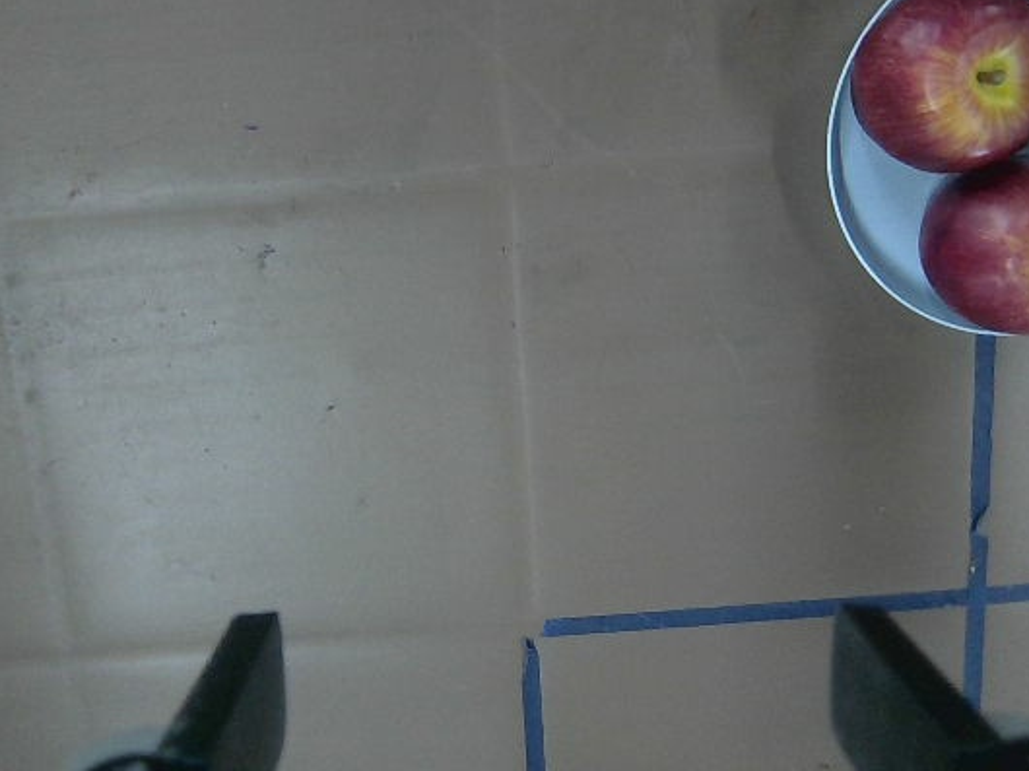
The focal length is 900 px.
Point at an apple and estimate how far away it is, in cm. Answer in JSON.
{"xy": [958, 70], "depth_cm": 35.3}
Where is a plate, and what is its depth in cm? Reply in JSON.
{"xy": [880, 197], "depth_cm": 42.2}
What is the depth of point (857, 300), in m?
0.443
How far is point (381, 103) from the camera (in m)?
0.425
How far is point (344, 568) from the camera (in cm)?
46.5
